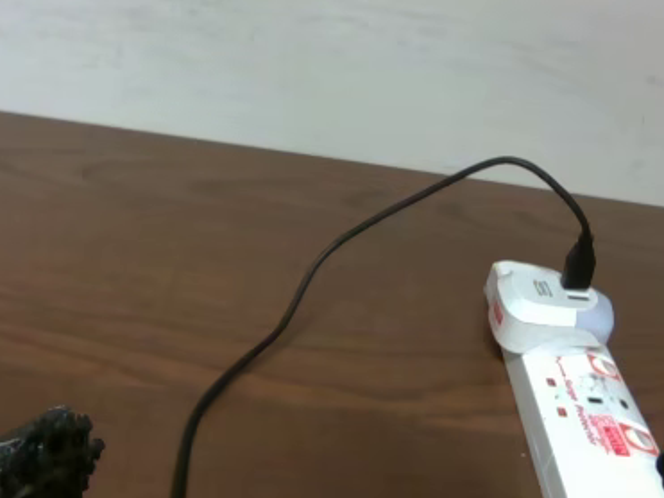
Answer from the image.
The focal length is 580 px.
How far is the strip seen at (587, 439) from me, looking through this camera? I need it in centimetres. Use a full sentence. From the viewpoint of this photo, the strip seen at (587, 439) is 28.1 centimetres away.
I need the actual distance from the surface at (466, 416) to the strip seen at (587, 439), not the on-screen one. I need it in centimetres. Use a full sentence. The surface at (466, 416) and the strip seen at (587, 439) are 6.9 centimetres apart.
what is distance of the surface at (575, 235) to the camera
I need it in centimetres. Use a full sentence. From the lens, the surface at (575, 235) is about 53.2 centimetres away.
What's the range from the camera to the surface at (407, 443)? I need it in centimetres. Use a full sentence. The depth of the surface at (407, 443) is 30.8 centimetres.
